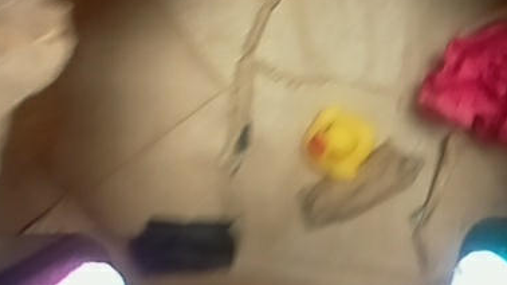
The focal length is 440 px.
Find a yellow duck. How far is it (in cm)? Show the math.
Location: (340, 139)
Endpoints: (320, 168), (357, 115)
Size in the image = √((357 - 320)² + (168 - 115)²) = 65 px
Real size ≈ 3.2 cm
Distance = focal length · real size / size in the image = 440 · 3.2 / 65 = 21.7 cm
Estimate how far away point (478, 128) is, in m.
0.200
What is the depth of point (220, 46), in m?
0.229
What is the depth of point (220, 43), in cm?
22.9
